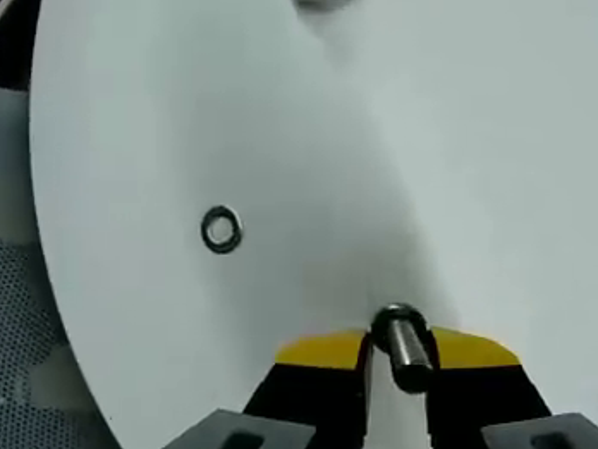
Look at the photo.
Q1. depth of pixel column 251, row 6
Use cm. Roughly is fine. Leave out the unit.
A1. 16

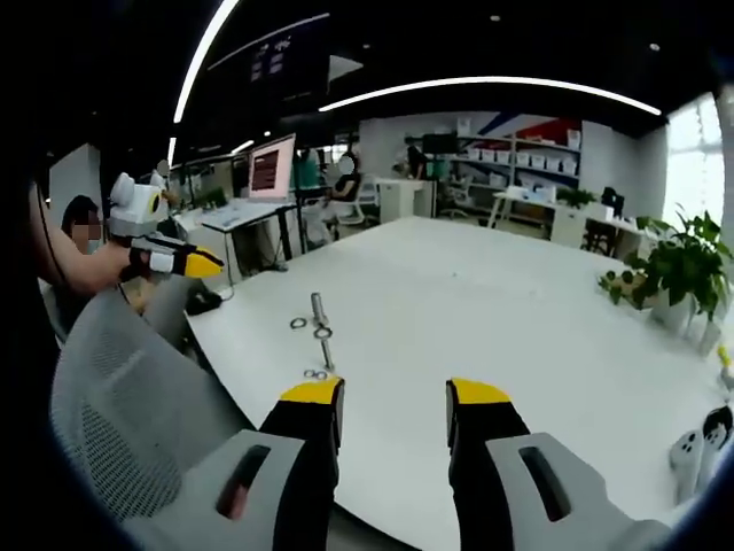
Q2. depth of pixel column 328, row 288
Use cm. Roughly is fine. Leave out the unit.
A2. 60

